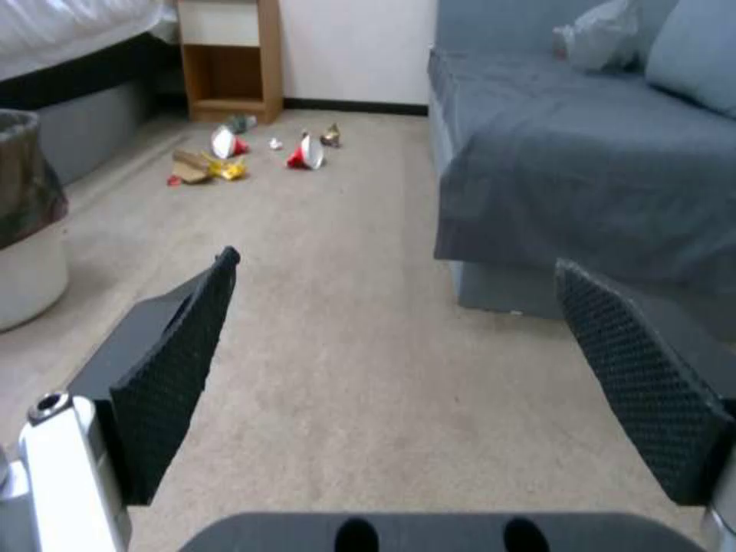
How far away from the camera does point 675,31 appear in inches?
34.13

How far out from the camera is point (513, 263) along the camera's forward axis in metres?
0.63

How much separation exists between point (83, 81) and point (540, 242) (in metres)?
1.41

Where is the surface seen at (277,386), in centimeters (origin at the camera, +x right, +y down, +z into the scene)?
(-14.4, 13.0, 57.1)

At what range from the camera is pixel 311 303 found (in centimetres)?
73.8

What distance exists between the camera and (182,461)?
0.47 m

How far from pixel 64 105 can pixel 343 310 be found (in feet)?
3.56

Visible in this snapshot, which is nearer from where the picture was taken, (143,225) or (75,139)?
(143,225)

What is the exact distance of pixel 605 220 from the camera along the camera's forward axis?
23.30 inches

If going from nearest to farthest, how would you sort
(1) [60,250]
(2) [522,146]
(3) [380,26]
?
(2) [522,146] < (1) [60,250] < (3) [380,26]

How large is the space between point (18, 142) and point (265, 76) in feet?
3.84

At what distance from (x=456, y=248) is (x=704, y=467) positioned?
1.883ft

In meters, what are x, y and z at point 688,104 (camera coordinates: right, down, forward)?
(0.665, -0.266, 0.772)

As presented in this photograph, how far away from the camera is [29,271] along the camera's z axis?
2.168 ft

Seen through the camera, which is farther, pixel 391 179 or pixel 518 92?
pixel 391 179

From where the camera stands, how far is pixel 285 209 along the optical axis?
3.492 feet

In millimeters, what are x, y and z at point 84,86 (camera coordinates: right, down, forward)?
(-937, -461, 1201)

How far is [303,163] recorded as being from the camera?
131.8 cm

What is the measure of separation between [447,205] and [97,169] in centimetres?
125.4

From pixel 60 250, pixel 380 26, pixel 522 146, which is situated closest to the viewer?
pixel 522 146

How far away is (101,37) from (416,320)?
1.27 meters

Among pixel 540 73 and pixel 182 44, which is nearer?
pixel 540 73

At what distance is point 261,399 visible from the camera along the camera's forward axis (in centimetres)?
55.2
